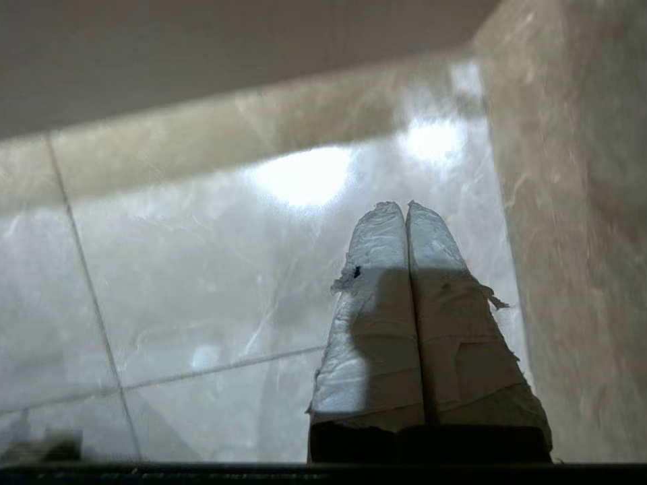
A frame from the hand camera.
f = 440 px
Along the viewing direction, how far away is the spot at pixel [478, 83]?
A. 55 cm
B. 108 cm
A

Along the viewing direction, how far away is the spot at pixel [316, 257]?
A. 95 cm
B. 59 cm
B

Along the viewing direction, how far away is the spot at pixel [83, 218]?
A. 121 cm
B. 60 cm
B

